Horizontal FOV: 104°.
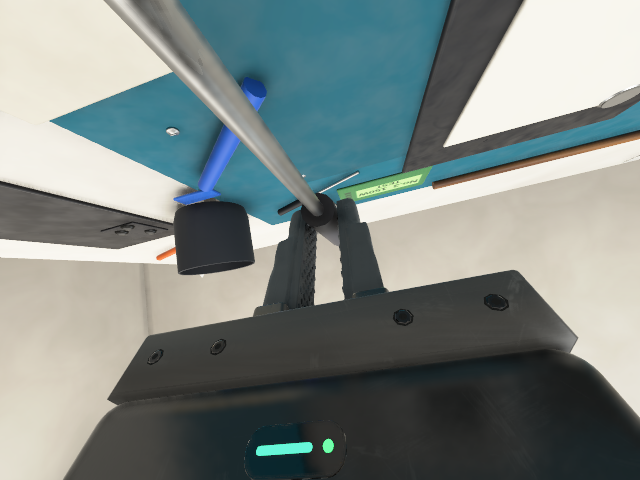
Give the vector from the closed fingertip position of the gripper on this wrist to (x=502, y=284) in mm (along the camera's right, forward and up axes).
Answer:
(40, -94, -24)

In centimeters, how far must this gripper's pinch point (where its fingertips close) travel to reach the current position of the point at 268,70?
17.7

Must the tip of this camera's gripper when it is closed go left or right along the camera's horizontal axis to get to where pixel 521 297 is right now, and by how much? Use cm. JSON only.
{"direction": "right", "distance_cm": 4.1}

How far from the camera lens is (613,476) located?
0.107 ft

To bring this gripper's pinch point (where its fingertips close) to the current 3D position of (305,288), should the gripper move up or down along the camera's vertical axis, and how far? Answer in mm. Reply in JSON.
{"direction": "down", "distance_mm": 34}

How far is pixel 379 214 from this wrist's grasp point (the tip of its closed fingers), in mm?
881

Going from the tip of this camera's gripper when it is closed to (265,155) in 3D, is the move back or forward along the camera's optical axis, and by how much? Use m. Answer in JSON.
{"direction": "back", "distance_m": 0.092}

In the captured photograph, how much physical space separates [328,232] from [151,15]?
0.123m

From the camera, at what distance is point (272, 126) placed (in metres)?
0.317

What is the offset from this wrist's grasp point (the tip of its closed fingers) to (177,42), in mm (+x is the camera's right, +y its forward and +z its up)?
(-22, -122, 12)

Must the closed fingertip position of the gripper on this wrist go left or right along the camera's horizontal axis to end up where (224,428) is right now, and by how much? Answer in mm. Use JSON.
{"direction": "left", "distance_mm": 23}

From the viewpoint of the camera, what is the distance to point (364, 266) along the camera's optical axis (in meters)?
0.095

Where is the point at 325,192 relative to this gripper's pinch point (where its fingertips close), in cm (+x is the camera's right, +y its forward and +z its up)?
(0.9, 44.3, 10.1)

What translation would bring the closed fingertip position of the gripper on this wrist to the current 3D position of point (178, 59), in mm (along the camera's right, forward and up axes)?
(-23, -120, 11)

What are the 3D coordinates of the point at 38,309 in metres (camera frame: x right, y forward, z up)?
(-1.532, 1.352, -0.378)

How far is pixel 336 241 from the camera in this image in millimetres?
187

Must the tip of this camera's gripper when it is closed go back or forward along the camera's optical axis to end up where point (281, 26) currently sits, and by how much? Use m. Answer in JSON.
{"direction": "forward", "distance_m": 0.045}

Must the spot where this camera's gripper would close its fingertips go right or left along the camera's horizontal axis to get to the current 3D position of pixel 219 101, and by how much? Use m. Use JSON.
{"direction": "left", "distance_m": 0.021}
